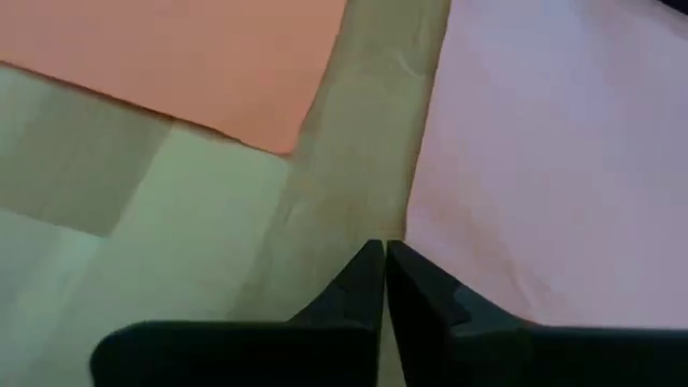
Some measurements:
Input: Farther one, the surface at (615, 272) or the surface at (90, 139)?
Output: the surface at (615, 272)
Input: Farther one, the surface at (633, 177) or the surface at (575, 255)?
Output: the surface at (633, 177)
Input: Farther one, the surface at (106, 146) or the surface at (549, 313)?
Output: the surface at (549, 313)
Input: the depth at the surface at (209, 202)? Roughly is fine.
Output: around 11 cm
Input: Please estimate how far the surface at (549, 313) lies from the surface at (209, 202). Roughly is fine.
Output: around 13 cm
